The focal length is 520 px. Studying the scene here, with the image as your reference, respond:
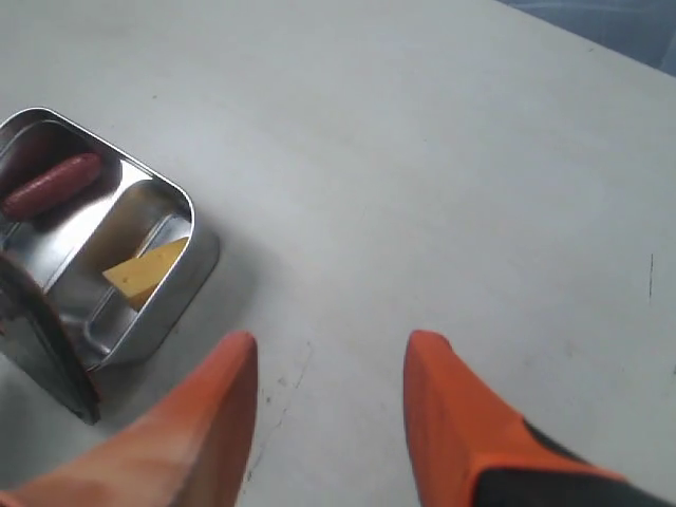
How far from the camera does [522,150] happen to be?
396 millimetres

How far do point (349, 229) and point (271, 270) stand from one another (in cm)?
6.9

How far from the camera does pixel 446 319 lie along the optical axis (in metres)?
0.36

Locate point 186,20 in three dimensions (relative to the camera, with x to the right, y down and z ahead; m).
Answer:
(-0.154, -0.218, 0.539)

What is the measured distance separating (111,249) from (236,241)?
0.324ft

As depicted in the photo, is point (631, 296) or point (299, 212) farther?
point (299, 212)

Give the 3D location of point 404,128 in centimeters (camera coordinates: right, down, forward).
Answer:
(5.6, -8.6, 43.0)

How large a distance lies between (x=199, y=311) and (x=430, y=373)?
339 millimetres

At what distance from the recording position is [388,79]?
451 mm

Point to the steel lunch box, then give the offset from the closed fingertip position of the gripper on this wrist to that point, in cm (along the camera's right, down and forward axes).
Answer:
(195, 255), offset (-10.4, -1.5, 26.7)

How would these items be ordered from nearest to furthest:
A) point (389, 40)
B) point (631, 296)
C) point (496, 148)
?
point (631, 296)
point (496, 148)
point (389, 40)

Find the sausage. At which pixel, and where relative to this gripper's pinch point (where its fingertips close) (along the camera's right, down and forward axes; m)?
[52, 185], offset (-0.240, -0.072, 0.325)

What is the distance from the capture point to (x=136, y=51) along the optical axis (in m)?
0.54

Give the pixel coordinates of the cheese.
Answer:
(147,274)

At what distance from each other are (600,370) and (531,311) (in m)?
0.05

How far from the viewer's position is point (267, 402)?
0.37m

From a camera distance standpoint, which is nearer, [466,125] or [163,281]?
[163,281]

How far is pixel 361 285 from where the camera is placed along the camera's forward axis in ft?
1.27

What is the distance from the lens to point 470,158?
0.40 m

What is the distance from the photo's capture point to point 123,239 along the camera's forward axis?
426 mm
